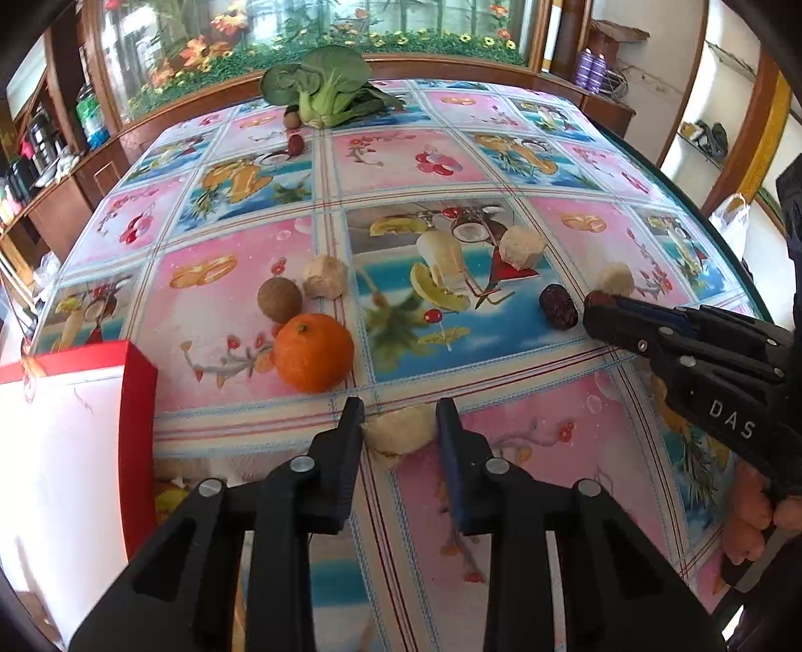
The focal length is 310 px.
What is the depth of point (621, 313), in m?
0.116
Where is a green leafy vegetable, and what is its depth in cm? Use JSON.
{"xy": [330, 89], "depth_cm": 25.4}
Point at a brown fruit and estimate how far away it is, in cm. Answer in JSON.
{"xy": [279, 300], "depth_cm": 14.1}
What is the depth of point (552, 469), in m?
0.114
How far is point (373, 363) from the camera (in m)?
0.141
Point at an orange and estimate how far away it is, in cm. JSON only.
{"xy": [313, 349], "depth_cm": 11.3}
